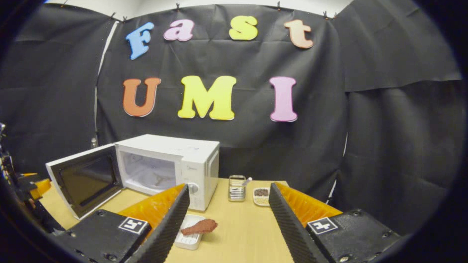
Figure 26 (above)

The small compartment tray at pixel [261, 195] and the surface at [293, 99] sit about 63.4 centimetres from each other.
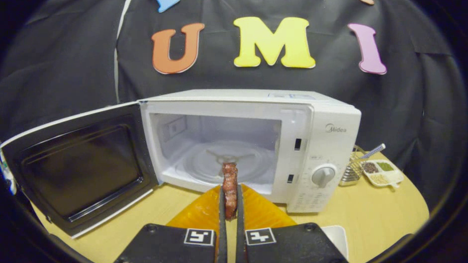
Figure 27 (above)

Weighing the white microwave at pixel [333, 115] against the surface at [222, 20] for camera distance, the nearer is the white microwave at pixel [333, 115].
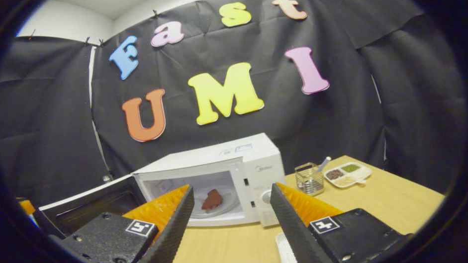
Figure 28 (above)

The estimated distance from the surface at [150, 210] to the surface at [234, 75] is 82.6 centimetres.
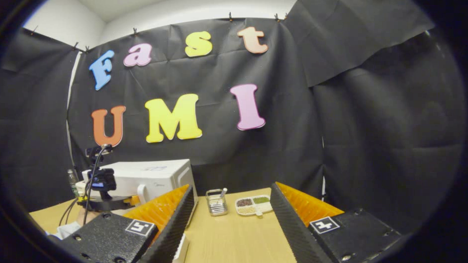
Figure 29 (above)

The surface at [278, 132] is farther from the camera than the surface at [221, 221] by 43.1 centimetres.
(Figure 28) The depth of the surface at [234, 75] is 80.9 centimetres.
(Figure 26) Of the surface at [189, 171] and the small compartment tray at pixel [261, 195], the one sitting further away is the small compartment tray at pixel [261, 195].
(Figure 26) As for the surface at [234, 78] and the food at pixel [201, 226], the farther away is the surface at [234, 78].
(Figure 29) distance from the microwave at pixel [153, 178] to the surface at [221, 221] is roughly 31.1 centimetres
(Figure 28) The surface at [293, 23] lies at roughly 72.2 centimetres from the camera.
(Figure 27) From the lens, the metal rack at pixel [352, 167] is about 40.1 centimetres away.
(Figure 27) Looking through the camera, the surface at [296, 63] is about 58.8 centimetres away.
